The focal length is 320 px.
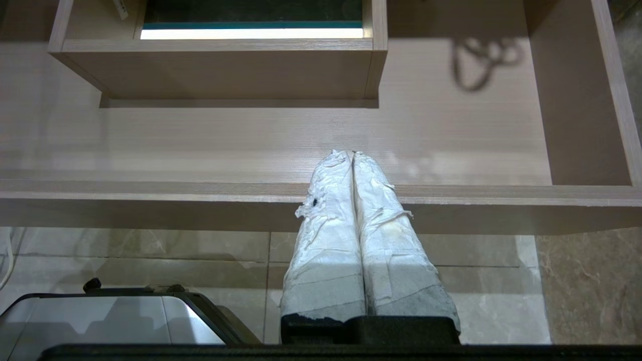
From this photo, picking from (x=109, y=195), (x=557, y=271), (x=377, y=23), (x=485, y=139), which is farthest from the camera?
(x=557, y=271)

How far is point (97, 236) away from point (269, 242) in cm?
39.7

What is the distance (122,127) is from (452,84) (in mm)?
525

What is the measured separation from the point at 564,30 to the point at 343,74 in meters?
0.31

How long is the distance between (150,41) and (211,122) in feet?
0.46

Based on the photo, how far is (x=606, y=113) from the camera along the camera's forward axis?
380 mm

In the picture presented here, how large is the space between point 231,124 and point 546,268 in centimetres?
68.2

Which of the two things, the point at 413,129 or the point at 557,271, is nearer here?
the point at 413,129

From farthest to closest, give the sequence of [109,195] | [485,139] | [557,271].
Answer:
[557,271], [485,139], [109,195]

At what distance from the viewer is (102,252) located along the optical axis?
72.4 centimetres

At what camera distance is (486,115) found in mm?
496

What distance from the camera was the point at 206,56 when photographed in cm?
40.9

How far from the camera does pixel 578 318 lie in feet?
1.90

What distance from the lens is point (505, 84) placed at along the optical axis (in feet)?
1.66

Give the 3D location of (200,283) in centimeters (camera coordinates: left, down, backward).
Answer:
(26.2, 21.9, -70.0)

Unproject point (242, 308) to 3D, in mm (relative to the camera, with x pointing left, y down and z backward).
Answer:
(168, 266, -685)

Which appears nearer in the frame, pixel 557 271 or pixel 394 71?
pixel 394 71

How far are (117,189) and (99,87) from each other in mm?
315

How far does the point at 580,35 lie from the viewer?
42.0 cm

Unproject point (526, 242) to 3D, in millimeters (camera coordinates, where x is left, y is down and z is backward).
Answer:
(-444, 132, -700)

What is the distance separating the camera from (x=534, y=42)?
1.665ft

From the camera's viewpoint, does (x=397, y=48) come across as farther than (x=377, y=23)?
Yes

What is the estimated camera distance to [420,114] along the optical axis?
500 millimetres
